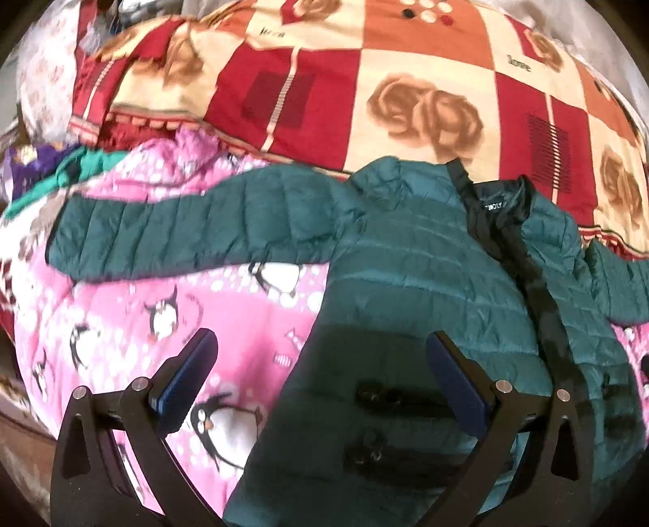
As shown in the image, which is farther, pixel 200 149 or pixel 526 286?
pixel 200 149

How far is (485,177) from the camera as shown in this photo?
0.339 metres

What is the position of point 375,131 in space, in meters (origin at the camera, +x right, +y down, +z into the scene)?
(0.091, -0.227, 0.373)

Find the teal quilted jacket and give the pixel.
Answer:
[405,259]

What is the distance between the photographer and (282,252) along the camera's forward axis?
0.236m

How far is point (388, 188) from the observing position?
342mm

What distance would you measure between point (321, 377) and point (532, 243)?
1.303ft

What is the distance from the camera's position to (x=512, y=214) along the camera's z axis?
314 millimetres

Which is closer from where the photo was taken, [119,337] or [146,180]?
[119,337]

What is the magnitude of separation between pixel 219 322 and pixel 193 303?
0.037 metres

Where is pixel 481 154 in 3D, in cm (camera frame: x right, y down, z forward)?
(27.1, -19.0, 33.1)

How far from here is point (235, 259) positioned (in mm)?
229

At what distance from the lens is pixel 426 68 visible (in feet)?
1.051

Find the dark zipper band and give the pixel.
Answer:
(539,300)

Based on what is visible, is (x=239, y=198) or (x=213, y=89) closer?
(x=239, y=198)

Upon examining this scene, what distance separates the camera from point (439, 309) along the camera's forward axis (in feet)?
0.580

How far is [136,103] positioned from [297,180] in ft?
1.120

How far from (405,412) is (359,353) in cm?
4.8

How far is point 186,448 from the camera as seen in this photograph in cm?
11.2

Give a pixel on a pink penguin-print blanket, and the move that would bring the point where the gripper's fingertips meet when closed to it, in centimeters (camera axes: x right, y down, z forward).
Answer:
(133, 308), offset (-18.2, 0.6, 6.0)
